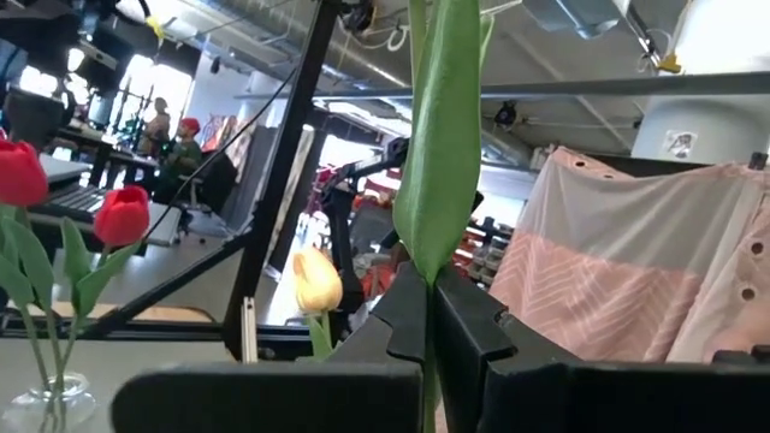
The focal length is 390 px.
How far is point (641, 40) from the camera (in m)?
3.15
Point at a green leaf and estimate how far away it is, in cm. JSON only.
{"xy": [39, 270], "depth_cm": 30.9}
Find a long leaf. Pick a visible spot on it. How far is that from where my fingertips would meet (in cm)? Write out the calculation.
Where the fingertips would meet: at (424, 288), depth ≈ 11.0 cm
Long leaf: at (434, 202), depth ≈ 10.0 cm
Ahead = object depth - fingertip depth = 10.0 - 11.0 = -1.0 cm
Right of the fingertips ≈ 0.2 cm
Down from the fingertips ≈ -2.4 cm
Total distance = √(ahead² + right² + down²) = √((-1.0)² + 0.2² + (-2.4)²) = 2.6 cm
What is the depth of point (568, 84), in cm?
285.2
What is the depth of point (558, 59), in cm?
403.0
